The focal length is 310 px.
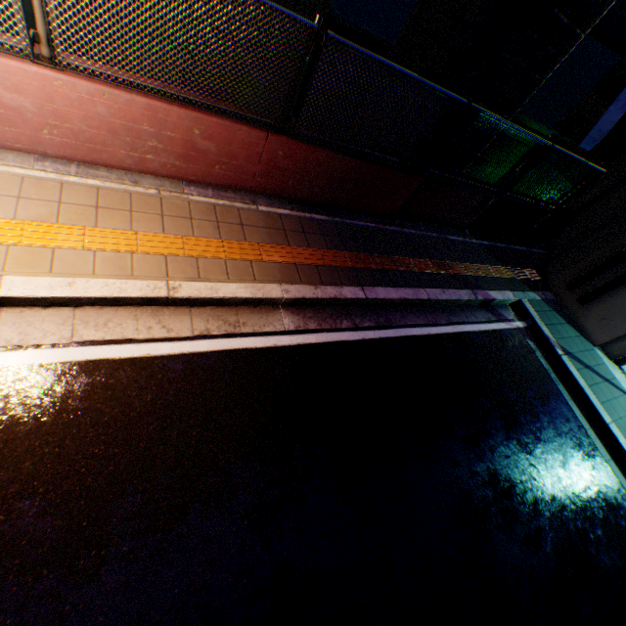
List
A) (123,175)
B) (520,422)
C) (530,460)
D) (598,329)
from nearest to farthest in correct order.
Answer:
(123,175) < (530,460) < (520,422) < (598,329)

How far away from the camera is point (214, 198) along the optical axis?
4578 millimetres

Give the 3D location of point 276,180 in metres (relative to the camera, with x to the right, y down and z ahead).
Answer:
(-0.57, -2.06, 4.86)

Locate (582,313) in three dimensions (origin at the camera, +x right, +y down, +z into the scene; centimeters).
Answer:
(634, 1, 736)

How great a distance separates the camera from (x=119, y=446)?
271cm

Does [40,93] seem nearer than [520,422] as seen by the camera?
Yes

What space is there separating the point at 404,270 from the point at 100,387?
477 cm

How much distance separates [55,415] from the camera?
264 cm

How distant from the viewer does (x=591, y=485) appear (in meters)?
4.96

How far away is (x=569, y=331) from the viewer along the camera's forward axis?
7141mm

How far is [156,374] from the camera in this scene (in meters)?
3.15

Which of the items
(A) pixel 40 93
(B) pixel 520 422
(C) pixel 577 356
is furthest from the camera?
(C) pixel 577 356

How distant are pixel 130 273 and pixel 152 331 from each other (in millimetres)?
674

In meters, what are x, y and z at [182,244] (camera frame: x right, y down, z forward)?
(-1.62, -0.86, 3.89)

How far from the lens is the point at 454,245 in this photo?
7020 millimetres

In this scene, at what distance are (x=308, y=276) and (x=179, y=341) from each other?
197 cm

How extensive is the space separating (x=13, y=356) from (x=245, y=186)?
137 inches

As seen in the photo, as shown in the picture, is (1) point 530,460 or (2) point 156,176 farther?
(1) point 530,460

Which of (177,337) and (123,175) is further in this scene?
(123,175)

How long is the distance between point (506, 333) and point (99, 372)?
6846 millimetres

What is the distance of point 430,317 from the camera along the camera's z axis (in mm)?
5559

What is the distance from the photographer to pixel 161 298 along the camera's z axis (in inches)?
135

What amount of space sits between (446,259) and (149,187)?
552cm
